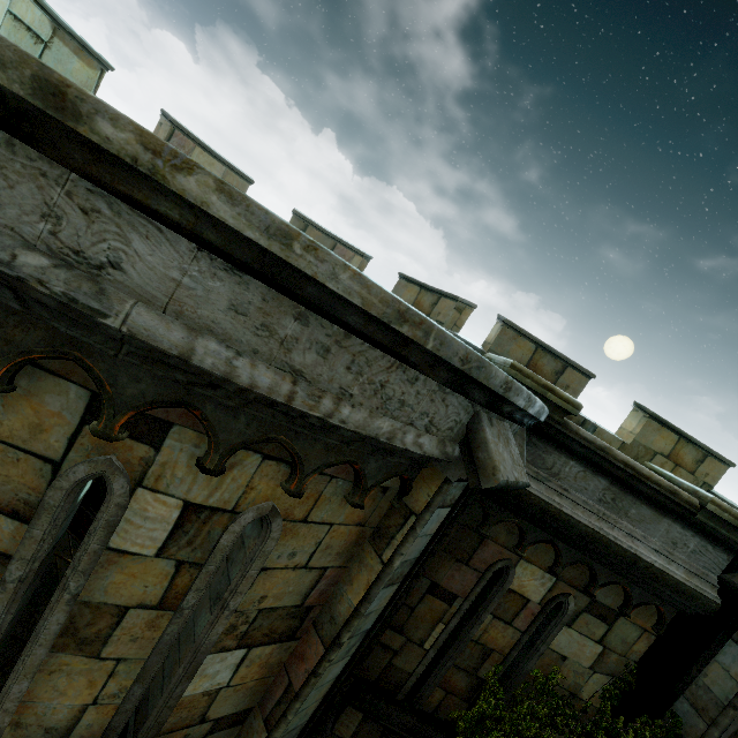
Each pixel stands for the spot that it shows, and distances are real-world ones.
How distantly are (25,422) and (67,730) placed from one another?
2.35 meters

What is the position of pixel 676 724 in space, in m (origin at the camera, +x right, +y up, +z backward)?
(3.64, -4.21, -4.37)

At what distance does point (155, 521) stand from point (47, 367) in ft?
3.58

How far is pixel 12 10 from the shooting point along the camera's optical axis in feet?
17.1

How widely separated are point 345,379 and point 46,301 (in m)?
1.47

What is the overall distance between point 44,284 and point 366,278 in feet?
4.66

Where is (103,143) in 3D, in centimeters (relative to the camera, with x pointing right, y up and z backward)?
(-102, 87, -142)

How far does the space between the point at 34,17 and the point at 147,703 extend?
8948 millimetres

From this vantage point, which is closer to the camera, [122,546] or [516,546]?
[122,546]

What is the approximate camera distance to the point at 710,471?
8.45m

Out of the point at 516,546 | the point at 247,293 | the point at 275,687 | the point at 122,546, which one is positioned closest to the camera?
the point at 247,293

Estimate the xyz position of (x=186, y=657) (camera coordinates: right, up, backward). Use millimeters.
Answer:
(-1380, -2182, -2787)

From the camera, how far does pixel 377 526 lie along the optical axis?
10.9 feet

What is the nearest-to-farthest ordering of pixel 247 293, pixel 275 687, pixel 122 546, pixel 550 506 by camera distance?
pixel 247 293
pixel 122 546
pixel 275 687
pixel 550 506

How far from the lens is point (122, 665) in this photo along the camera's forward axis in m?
2.58

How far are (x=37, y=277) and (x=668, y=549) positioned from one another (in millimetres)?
6697

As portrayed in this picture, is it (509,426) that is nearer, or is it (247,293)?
(247,293)

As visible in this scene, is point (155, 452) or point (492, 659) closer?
point (155, 452)

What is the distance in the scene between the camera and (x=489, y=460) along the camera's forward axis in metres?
2.73

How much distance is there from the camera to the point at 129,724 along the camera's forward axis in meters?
3.06

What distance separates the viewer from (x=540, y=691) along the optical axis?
4.87 m

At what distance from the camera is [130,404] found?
2002mm

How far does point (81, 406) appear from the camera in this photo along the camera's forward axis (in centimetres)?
201
